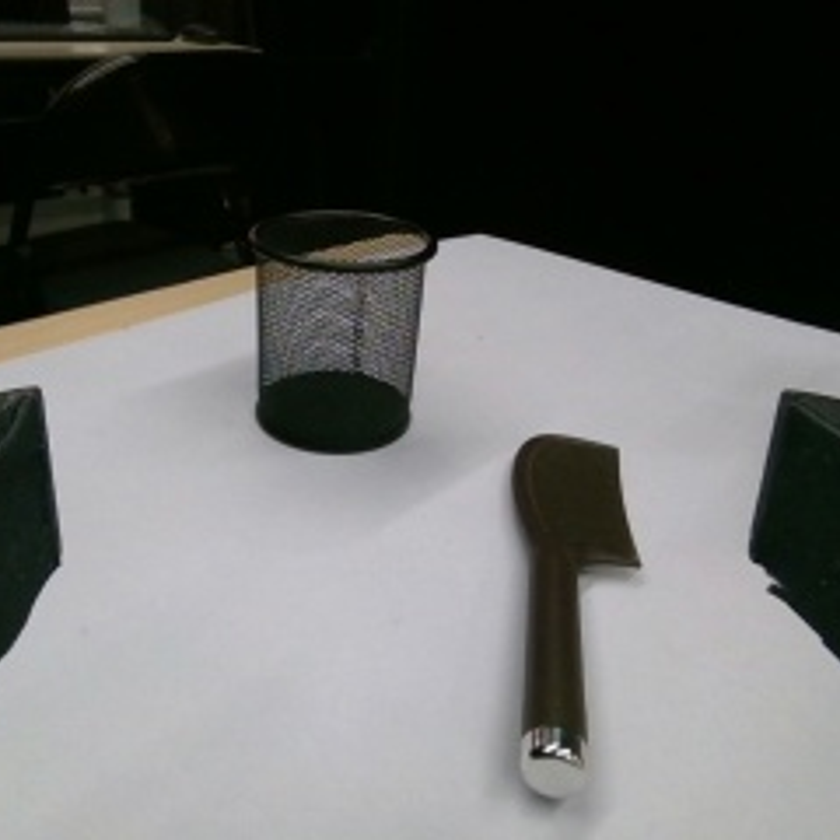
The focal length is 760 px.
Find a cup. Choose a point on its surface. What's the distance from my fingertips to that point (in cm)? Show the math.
Where the fingertips would meet: at (424, 433), depth ≈ 11.2 cm
Cup: at (341, 327), depth ≈ 34.7 cm
Ahead = object depth - fingertip depth = 34.7 - 11.2 = 23.5 cm
Right of the fingertips ≈ -1.7 cm
Down from the fingertips ≈ -4.5 cm
Total distance = √(ahead² + right² + down²) = √(23.5² + (-1.7)² + (-4.5)²) = 24.0 cm
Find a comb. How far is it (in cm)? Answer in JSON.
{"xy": [561, 579], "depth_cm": 28.3}
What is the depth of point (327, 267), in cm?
32.9
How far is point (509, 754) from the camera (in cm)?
23.4
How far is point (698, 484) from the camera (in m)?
0.373
